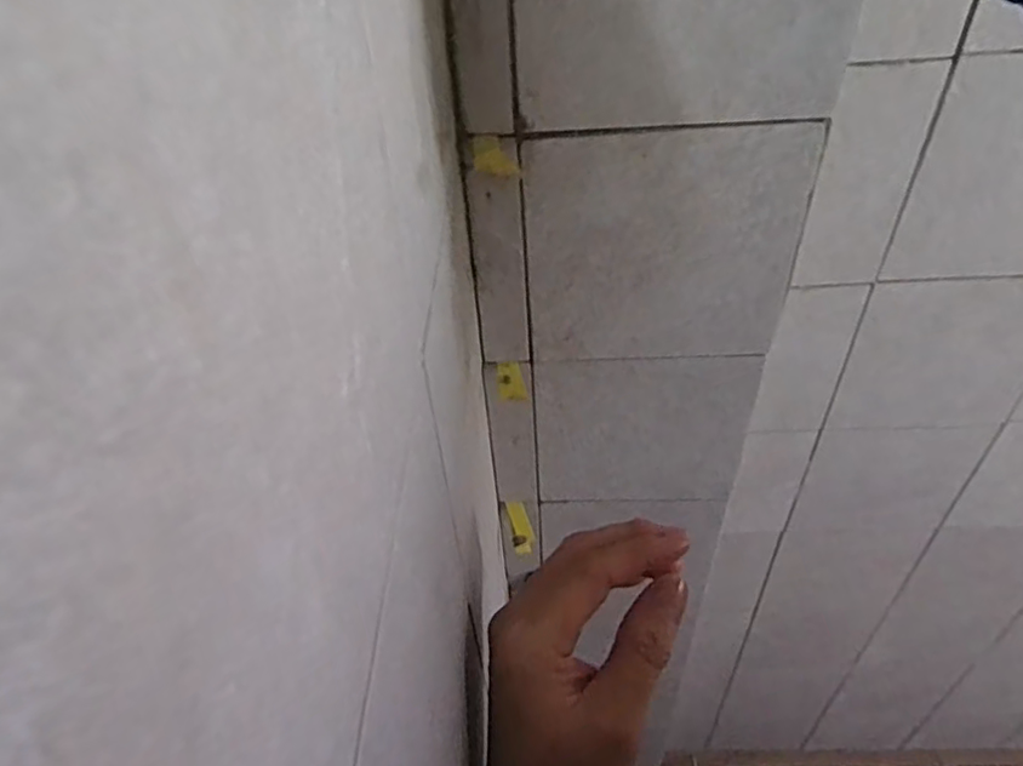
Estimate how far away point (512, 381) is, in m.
0.430
